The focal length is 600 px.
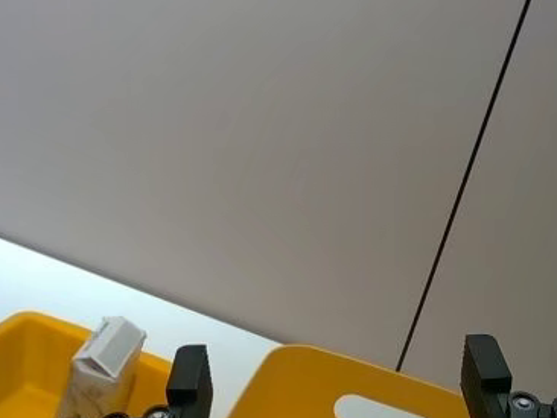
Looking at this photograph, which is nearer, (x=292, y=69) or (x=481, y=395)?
(x=481, y=395)

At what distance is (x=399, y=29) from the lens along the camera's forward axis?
0.538 m

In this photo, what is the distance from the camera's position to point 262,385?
1.418 ft

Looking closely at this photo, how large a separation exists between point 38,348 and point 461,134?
16.23 inches

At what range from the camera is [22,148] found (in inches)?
28.00

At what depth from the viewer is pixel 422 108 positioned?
1.811 ft

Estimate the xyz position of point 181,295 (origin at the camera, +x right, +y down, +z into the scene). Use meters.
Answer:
(-0.113, 0.103, 0.704)

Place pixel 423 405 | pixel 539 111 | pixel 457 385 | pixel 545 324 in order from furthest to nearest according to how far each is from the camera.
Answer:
pixel 457 385, pixel 545 324, pixel 539 111, pixel 423 405

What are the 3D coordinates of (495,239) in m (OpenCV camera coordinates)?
(0.209, 0.029, 0.564)

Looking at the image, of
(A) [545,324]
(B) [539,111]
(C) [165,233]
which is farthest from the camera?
(C) [165,233]

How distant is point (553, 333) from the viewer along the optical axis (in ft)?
1.876

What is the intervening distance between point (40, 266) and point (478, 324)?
495 mm

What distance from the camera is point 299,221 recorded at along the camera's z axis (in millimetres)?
629

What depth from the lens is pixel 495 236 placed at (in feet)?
1.847

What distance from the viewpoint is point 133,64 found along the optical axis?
633 mm

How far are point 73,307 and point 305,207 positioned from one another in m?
0.268

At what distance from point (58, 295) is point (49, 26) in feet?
0.926

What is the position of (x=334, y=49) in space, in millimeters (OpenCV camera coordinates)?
(52, -146, 564)

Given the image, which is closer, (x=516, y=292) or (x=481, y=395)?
(x=481, y=395)

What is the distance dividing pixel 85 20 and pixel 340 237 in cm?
33.9

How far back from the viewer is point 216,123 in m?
0.624

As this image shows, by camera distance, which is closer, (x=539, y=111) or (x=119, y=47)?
(x=539, y=111)

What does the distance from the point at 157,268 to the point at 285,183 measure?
0.640 ft
